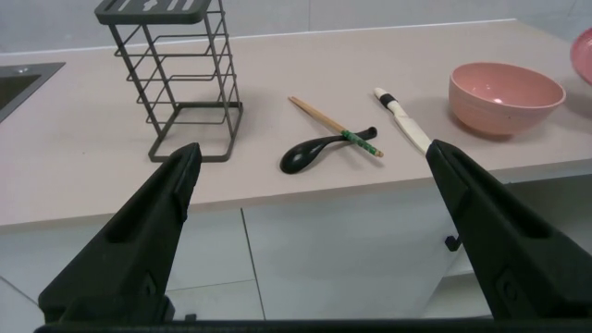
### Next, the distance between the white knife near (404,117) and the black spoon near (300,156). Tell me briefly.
From the white knife near (404,117) to the black spoon near (300,156) it is 20.2cm.

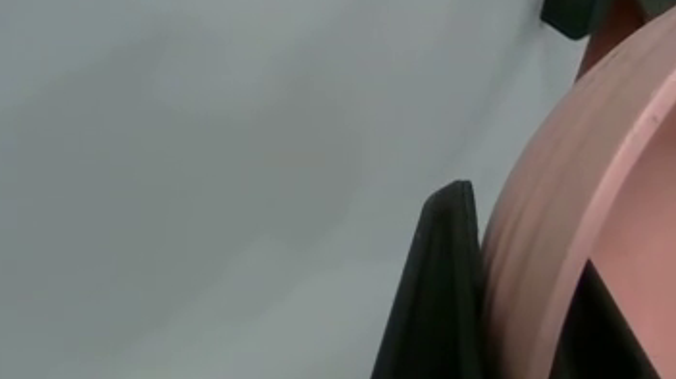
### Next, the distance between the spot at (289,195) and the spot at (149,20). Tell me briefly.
From the spot at (289,195) to the spot at (149,20) it is 9.1cm.

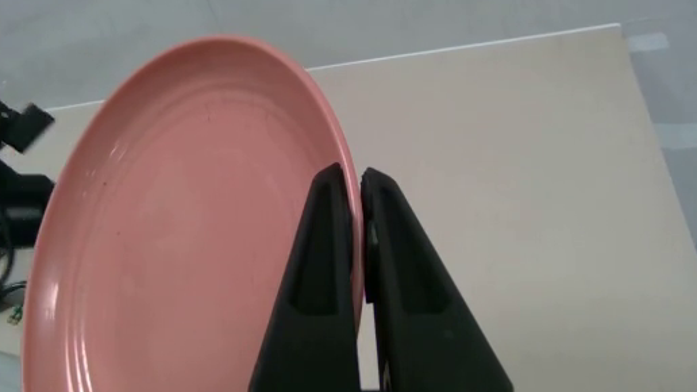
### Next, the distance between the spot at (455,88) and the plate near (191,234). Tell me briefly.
From the spot at (455,88) to the plate near (191,234) it is 52.9cm.

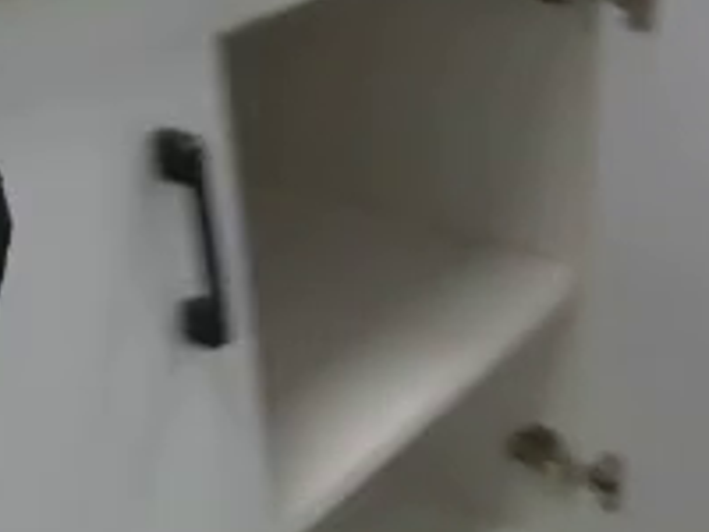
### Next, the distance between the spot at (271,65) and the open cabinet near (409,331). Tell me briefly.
From the spot at (271,65) to the open cabinet near (409,331) it is 26.1cm.

